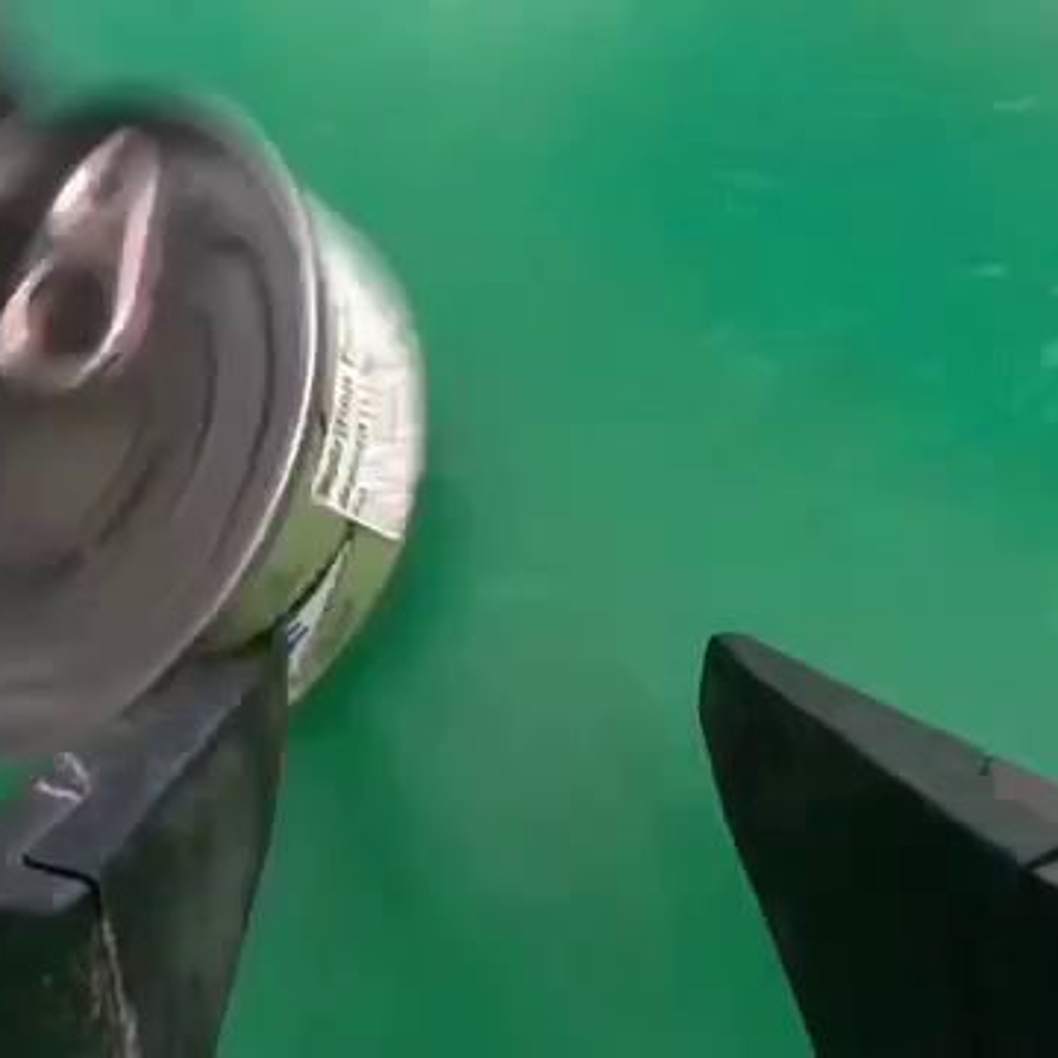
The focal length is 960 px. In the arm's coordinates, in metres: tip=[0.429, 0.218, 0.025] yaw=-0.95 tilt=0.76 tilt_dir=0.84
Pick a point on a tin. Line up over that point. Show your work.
Tin: at (327, 601)
Going straight down, the gripper lands at: (544, 742)
Error right in the picture ≈ -0.023 m
Error up in the picture ≈ 0.013 m
Picture right, in the arm's axes = (cos(yaw), sin(yaw)) = (cos(-0.95), sin(-0.95)) = (0.582, -0.813)
Picture up, in the arm's axes = (-sin(yaw), cos(yaw)) = (0.813, 0.582)
Move = error right · picture right + error up · picture up = -0.023 · (0.582, -0.813) + 0.013 · (0.813, 0.582) = (-0.003, 0.026) m
Target = tip + move = (0.429, 0.218) + (-0.003, 0.026) = (0.426, 0.244) m
Distance to move = √((-0.003)² + 0.026²) = 0.026 m
Lined up before the move (within 0.02 m)? 0.026 ≥ 0.02, so no
